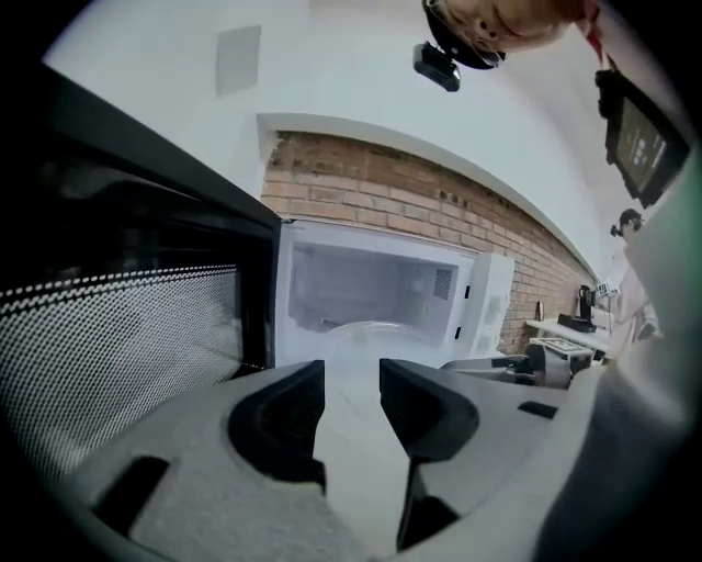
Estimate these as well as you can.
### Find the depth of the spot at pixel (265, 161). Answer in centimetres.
50.5

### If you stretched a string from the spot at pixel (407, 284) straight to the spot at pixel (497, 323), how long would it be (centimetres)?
23.8

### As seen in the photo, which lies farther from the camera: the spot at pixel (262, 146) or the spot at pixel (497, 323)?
spot at pixel (262, 146)

